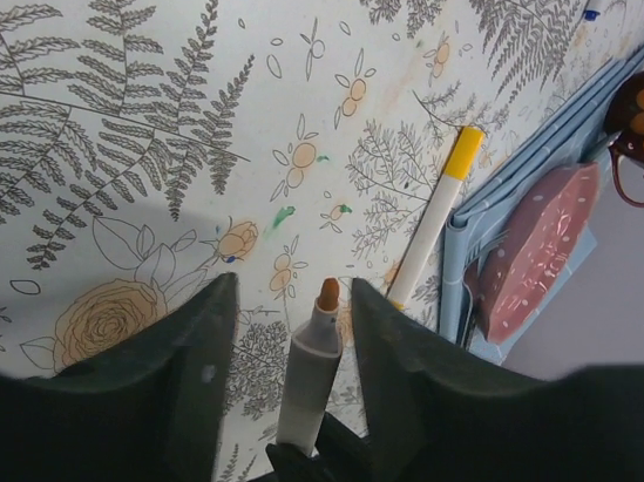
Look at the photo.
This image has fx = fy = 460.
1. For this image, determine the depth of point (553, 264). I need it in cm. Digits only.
53.1
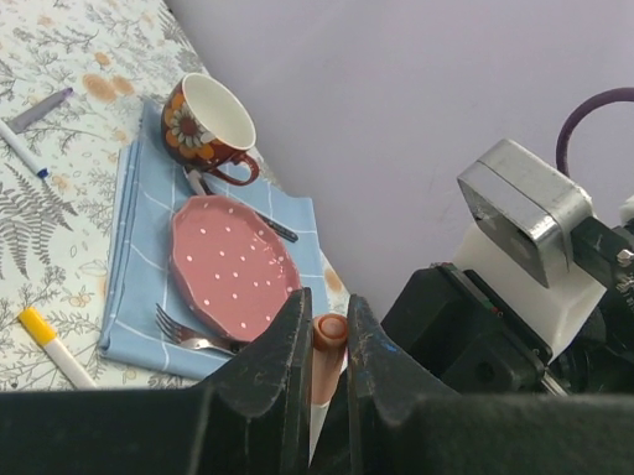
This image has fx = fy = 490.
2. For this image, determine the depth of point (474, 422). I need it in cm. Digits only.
3.2
